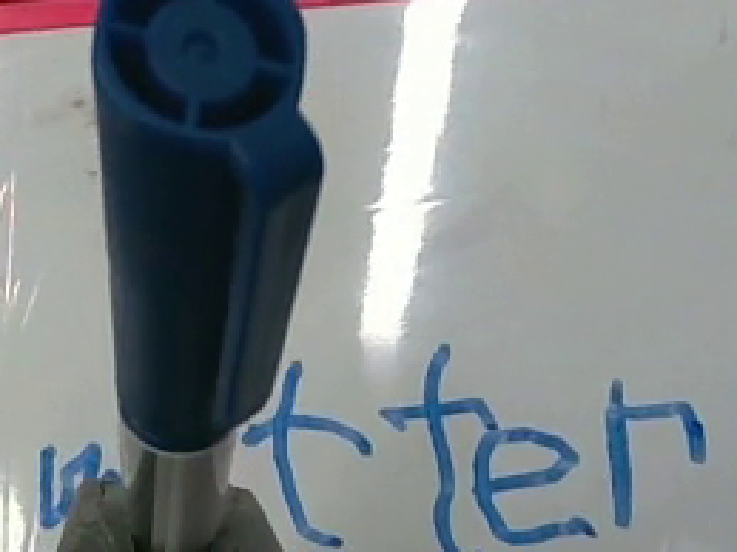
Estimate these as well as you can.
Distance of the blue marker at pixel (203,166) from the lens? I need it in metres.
approximately 0.064 m
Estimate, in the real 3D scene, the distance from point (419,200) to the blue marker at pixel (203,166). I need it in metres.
approximately 0.146 m
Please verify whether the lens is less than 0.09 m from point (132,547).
no
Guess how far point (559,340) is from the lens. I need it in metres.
approximately 0.201 m
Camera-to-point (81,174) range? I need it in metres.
approximately 0.216 m
